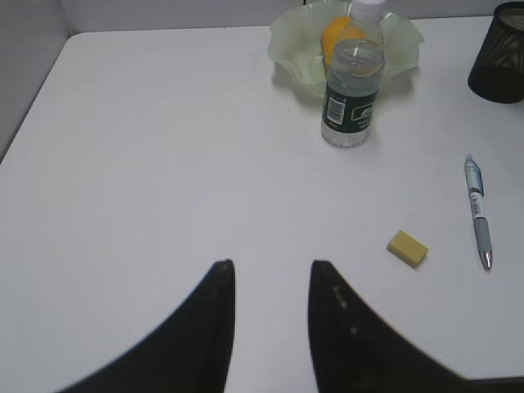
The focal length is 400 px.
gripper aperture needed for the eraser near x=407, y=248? 0.9 inches
